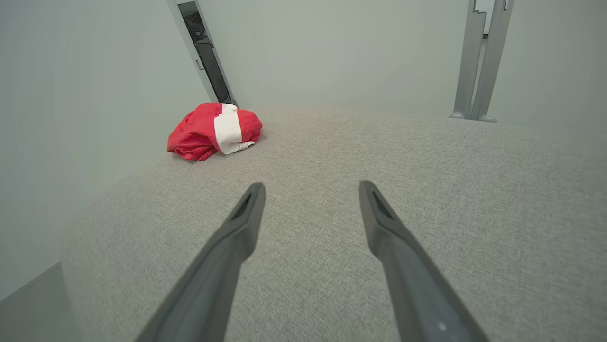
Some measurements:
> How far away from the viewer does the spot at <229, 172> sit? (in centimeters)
~33.4 centimetres.
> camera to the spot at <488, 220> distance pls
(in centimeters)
~18.3 centimetres.
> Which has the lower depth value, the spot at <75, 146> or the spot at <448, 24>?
The spot at <448, 24>.
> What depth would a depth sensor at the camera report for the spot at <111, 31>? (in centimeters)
~65.4 centimetres.
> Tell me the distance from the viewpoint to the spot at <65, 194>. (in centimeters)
~66.5 centimetres.
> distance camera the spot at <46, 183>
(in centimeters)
~62.8 centimetres.
